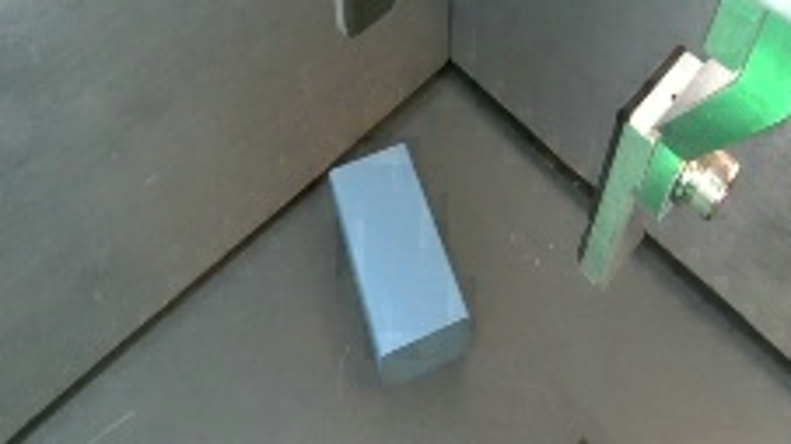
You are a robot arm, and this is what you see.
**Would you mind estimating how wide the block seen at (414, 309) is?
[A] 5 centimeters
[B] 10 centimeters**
A

